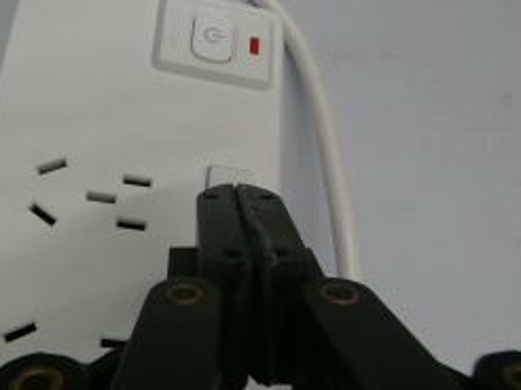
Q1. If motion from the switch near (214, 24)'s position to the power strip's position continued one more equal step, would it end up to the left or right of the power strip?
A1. left

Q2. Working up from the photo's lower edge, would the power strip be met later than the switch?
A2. no

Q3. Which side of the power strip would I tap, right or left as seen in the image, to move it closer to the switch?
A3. left

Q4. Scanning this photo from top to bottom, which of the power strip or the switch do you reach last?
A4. the power strip

